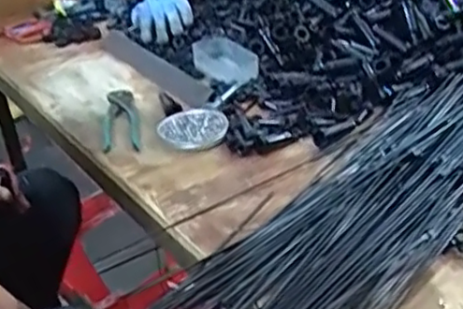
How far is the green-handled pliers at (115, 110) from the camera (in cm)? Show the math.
Edges: (108, 93), (110, 150)
Physical size across the view ~ 7.7 cm
Size in the image = sqrt((110 - 108)**2 + (150 - 93)**2) = 57 px
Focal length ~ 640 px
Depth = focal length * physical size / size in the image = 640 * 7.7 / 57 = 86.5 cm
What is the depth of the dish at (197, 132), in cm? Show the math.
Edges: (156, 131), (229, 127)
Physical size across the view ~ 9.5 cm
Size in the image = sqrt((229 - 156)**2 + (131 - 127)**2) = 73 px
Depth = focal length * physical size / size in the image = 640 * 9.5 / 73 = 83.3 cm
